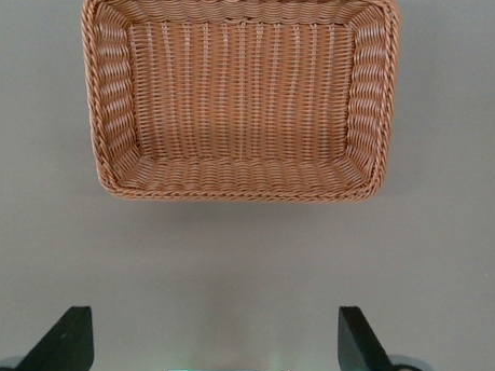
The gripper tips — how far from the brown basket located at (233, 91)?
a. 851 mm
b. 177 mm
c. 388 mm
c.
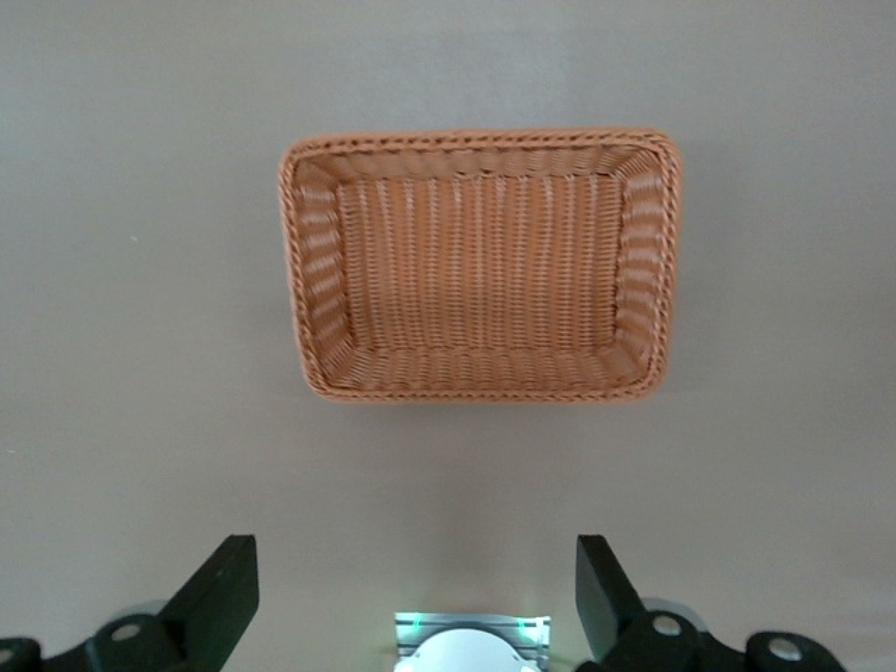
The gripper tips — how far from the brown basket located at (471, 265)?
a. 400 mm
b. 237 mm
a.
